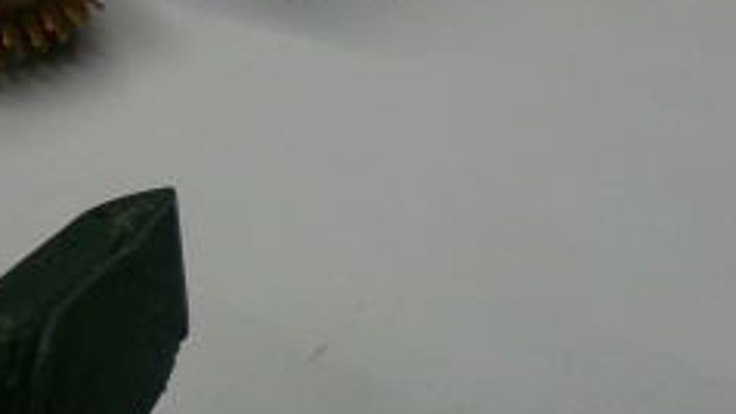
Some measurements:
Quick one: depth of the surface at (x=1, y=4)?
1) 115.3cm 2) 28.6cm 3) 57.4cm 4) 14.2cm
2) 28.6cm

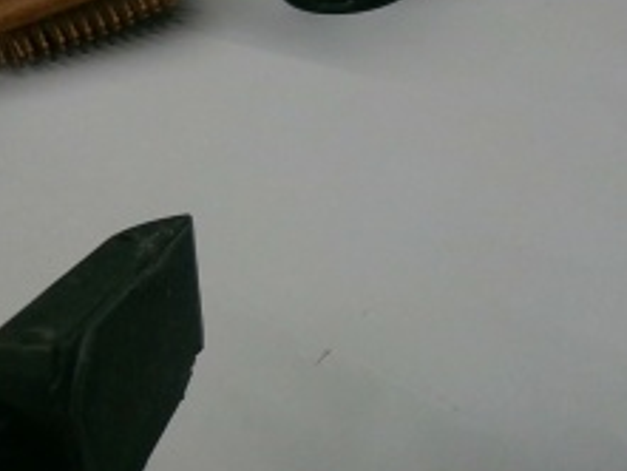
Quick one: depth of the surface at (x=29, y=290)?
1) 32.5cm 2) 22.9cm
2) 22.9cm

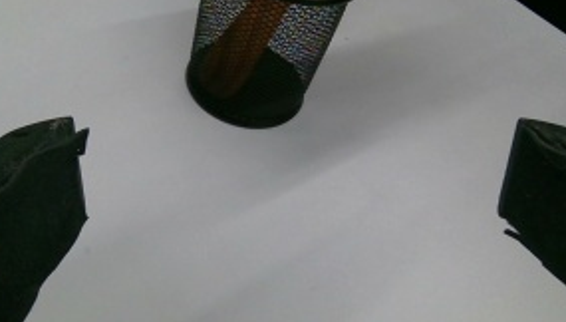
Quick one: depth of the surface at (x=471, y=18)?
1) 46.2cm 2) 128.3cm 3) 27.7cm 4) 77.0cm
1) 46.2cm

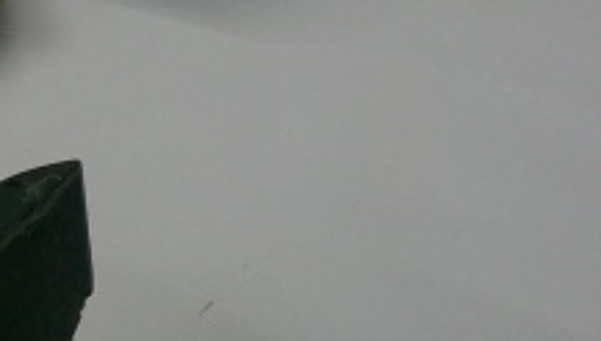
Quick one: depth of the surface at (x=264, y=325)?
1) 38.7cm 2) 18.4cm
2) 18.4cm

